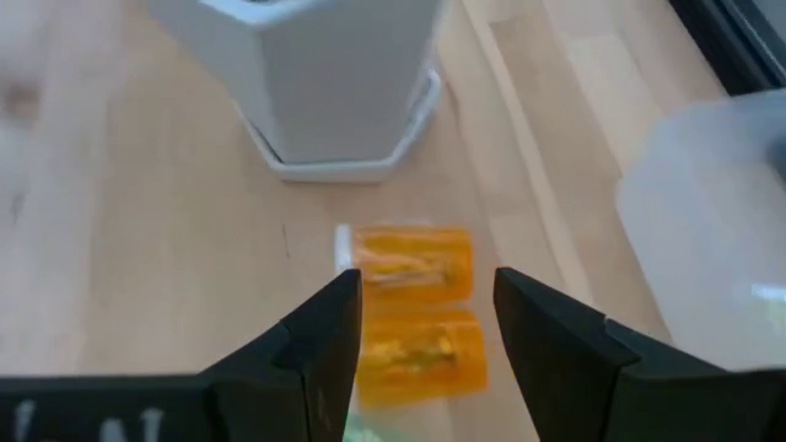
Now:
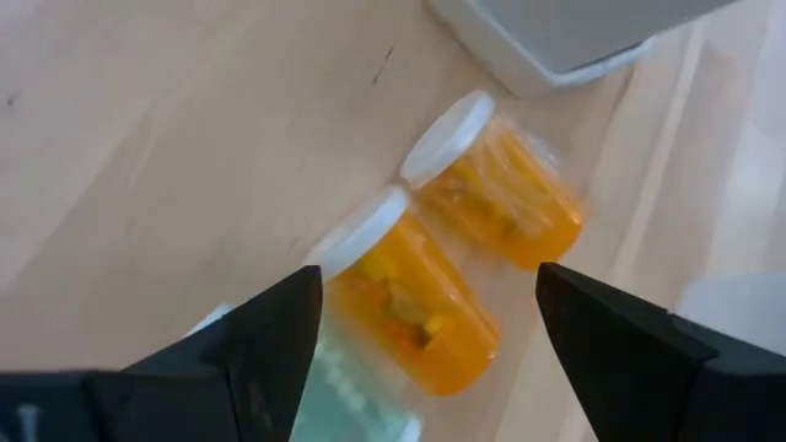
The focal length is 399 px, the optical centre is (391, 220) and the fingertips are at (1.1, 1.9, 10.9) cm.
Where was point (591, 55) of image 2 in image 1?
[400, 124]
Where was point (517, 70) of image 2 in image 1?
[363, 172]
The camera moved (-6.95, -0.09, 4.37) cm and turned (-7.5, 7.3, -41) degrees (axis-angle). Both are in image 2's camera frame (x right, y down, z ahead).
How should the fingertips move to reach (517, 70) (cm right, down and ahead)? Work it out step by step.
Same point in image 1: (363, 172)
Lens distortion: small
Without the rotation = (363, 172) rotated by (7.5, -7.3, 41) degrees = (373, 97)
Shift in x = 373 - 517 = -144 px
Pixels from centre = 373 - 391 = -18 px
Depth = (focal length * move right - pixels from centre * move ahead) / shift = (399 * (-6.95) - (-18) * 4.37) / (-144) = (-2773.05 - (-78.66)) / (-144) = -2694.39 / (-144) = 18.7 cm
Right of the camera = (x - centre x) * depth / focal length = (517 - 391) * 18.7 / 399 = 5.9 cm
Down from the camera = (y - centre y) * depth / focal length = (70 - 220) * 18.7 / 399 = -7.0 cm
From the fingertips = (right, down, depth) - fingertips = (5.9, -7.0, 18.7) - (1.1, 1.9, 10.9) = (4.8, -8.9, 7.8) cm
Between the fingers? no
